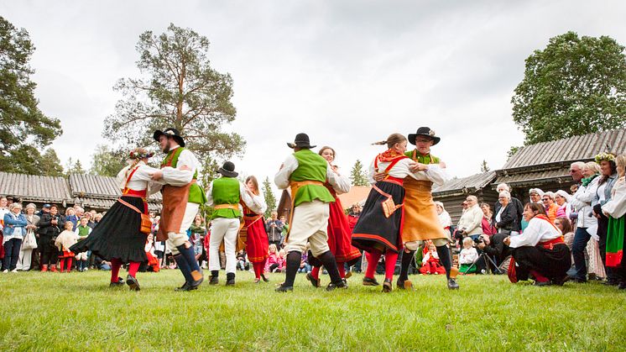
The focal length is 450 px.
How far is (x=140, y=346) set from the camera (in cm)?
260

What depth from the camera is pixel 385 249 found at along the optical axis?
5.37m

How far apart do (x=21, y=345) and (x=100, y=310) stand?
110cm

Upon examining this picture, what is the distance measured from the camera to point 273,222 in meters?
15.4

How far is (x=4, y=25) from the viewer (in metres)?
30.0

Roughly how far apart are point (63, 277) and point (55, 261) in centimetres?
568

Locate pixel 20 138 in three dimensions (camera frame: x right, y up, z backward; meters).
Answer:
(-19.58, 2.53, -30.16)

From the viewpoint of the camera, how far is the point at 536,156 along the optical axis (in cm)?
2012

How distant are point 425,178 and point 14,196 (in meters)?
21.5

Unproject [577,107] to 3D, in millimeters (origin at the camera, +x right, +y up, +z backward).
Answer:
(16643, 4326, -28312)

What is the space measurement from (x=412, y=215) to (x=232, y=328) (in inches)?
126

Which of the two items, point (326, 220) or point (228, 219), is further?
point (228, 219)

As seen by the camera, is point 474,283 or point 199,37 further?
point 199,37

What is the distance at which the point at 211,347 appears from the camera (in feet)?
8.73

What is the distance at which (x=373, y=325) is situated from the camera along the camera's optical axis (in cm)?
301

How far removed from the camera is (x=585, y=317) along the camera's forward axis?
131 inches

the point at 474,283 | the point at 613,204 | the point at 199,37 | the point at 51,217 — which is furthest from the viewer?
the point at 199,37

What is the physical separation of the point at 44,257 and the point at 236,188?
8.21m

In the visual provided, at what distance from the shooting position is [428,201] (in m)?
5.68

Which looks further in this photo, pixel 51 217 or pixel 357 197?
pixel 357 197

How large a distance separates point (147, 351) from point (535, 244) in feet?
18.8

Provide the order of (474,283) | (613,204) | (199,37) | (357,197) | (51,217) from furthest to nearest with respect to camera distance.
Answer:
1. (357,197)
2. (199,37)
3. (51,217)
4. (474,283)
5. (613,204)

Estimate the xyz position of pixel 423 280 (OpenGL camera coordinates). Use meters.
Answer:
(1.91, -1.80, -7.78)
